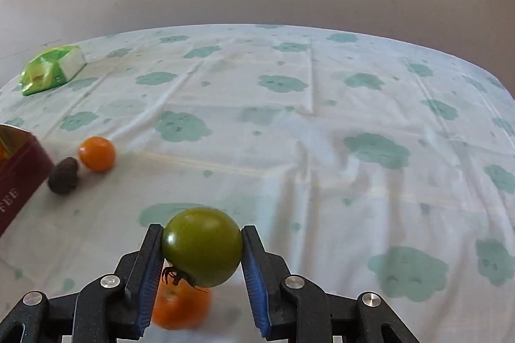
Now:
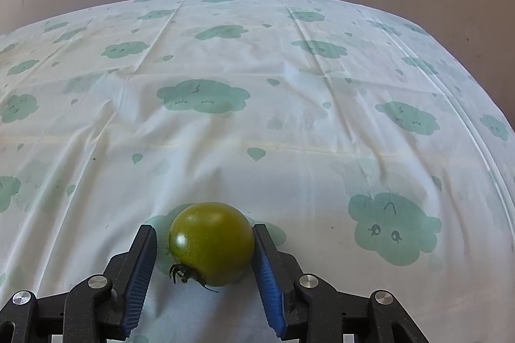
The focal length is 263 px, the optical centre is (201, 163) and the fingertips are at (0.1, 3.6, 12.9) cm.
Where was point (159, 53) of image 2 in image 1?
[322, 96]
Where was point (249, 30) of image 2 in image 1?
[385, 82]
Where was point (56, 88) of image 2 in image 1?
[227, 114]
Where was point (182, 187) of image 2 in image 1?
[390, 232]
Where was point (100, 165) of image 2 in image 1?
[317, 206]
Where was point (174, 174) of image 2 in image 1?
[380, 219]
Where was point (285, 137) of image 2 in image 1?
[438, 194]
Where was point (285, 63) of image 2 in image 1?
[425, 124]
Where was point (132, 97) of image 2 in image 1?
[325, 142]
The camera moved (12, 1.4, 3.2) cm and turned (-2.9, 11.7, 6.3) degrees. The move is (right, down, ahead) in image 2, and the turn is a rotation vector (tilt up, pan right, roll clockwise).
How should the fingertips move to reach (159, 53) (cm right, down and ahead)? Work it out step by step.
Match in image 1: (322, 96)
Lens distortion: too large to triangulate
Depth ≈ 26.8 cm
Right of the camera ≈ -4.5 cm
Down from the camera ≈ -12.1 cm
From the fingertips = (right, down, depth) − fingertips = (-4.5, -12.1, 26.8) − (0.1, 3.6, 12.9) = (-4.6, -15.7, 13.9) cm
Between the fingers? no
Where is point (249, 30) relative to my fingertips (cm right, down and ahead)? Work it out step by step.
Match in image 1: (385, 82)
Lens distortion: too large to triangulate
Depth ≈ 29.4 cm
Right of the camera ≈ 6.0 cm
Down from the camera ≈ -16.6 cm
From the fingertips = (right, down, depth) − fingertips = (6.0, -16.6, 29.4) − (0.1, 3.6, 12.9) = (5.9, -20.2, 16.5) cm
Between the fingers? no
